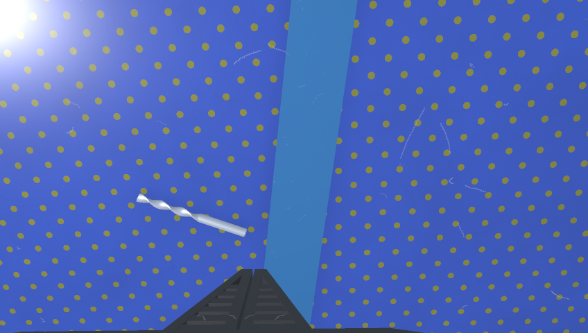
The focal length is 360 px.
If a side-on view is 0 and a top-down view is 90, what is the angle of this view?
Approximately 75°
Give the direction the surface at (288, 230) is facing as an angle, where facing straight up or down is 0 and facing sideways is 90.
Approximately 0°
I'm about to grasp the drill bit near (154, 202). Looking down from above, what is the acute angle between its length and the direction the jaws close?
Approximately 20°
